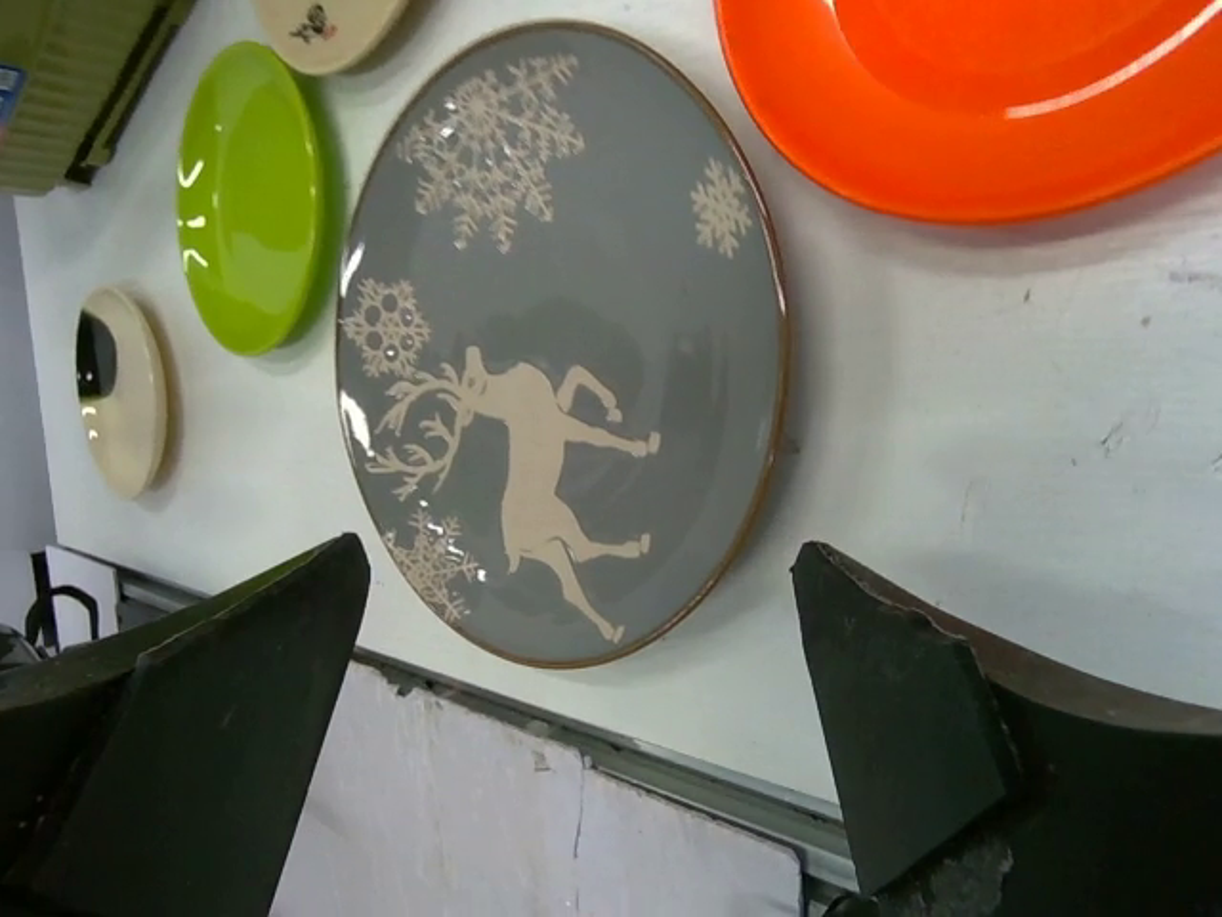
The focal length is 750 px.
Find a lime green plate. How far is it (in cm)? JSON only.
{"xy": [252, 209], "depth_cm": 38.7}
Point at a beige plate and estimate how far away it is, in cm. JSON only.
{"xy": [125, 421], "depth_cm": 54.4}
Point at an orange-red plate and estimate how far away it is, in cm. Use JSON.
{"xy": [930, 109], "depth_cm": 17.4}
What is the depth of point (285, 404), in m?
0.402
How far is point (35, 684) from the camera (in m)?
0.073
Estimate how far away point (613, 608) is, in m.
0.252
